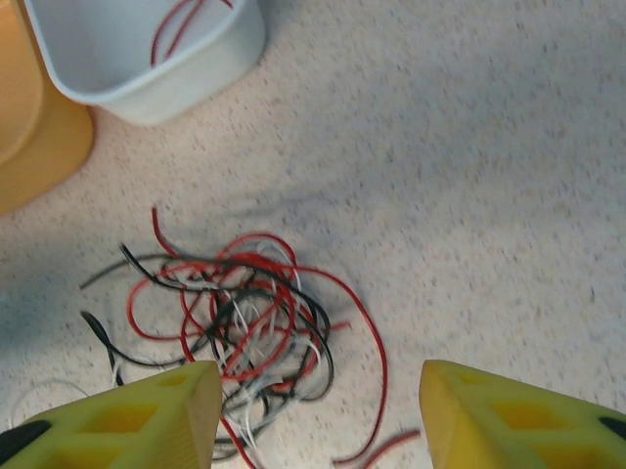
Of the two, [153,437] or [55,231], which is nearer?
[153,437]

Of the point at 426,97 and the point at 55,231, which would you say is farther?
the point at 55,231

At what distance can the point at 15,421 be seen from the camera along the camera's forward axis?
11.66 inches

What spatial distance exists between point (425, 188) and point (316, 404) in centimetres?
16.3

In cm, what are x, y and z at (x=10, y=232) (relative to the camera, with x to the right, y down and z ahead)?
(-26.8, -0.6, 33.4)

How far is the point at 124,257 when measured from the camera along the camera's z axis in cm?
30.4

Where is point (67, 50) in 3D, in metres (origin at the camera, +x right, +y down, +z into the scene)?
(-0.194, -0.149, 0.299)

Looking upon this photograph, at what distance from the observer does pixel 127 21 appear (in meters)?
0.345

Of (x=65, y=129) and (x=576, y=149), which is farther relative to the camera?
(x=65, y=129)

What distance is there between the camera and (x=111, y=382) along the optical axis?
28.4 centimetres

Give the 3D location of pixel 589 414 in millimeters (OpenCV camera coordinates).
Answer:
(47, 30, 64)

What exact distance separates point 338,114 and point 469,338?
0.595ft

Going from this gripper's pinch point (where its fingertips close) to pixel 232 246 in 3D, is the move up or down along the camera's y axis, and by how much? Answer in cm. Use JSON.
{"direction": "up", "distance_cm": 2.8}

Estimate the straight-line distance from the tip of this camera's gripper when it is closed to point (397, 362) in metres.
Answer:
0.167

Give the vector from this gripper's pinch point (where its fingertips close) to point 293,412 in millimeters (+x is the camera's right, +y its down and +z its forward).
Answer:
(-15, 81, 160)

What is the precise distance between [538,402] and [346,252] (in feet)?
0.650

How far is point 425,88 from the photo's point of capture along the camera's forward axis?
27.7 centimetres

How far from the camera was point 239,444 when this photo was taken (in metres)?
0.254

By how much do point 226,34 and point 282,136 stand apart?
0.257 ft

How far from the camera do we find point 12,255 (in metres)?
0.328

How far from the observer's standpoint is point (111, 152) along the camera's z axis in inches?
12.85

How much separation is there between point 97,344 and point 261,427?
145mm

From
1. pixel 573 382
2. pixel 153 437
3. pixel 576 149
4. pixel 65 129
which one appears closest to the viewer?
pixel 153 437

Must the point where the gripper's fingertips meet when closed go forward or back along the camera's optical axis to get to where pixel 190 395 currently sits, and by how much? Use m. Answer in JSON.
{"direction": "back", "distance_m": 0.019}

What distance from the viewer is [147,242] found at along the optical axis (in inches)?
11.88

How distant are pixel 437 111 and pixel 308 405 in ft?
0.726

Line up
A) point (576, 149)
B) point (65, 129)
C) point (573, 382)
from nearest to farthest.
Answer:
point (573, 382)
point (576, 149)
point (65, 129)
